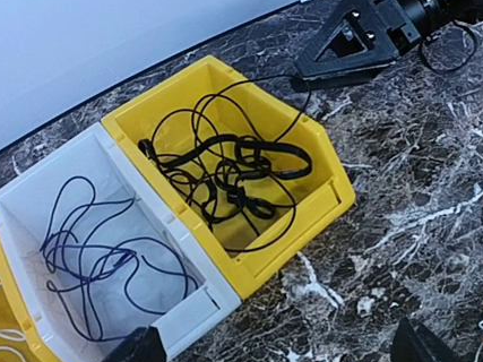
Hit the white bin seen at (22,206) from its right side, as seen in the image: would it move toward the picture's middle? No
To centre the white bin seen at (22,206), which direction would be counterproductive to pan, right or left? Right
